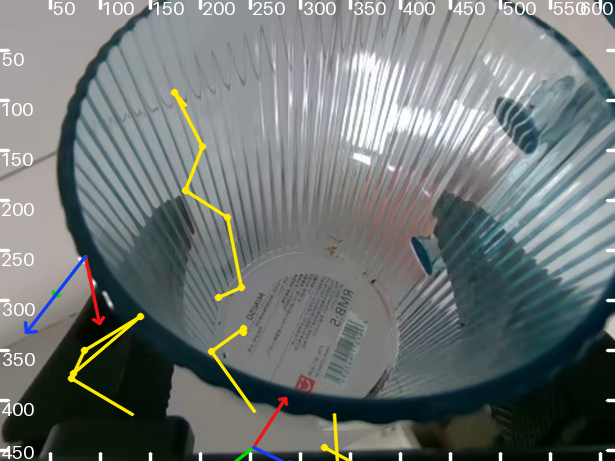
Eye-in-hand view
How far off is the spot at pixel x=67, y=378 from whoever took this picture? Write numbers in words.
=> Seven centimetres.
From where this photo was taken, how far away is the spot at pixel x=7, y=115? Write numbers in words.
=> Forty centimetres.
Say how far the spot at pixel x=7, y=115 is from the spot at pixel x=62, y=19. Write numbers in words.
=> Twelve centimetres.
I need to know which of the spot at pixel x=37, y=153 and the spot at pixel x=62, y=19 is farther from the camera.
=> The spot at pixel x=37, y=153.
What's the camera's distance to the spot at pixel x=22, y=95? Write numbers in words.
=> Thirty-nine centimetres.
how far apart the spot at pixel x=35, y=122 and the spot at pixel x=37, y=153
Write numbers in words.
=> Four centimetres.
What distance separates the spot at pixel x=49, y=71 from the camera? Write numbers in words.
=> Thirty-eight centimetres.
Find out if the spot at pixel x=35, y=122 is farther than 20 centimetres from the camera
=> Yes.
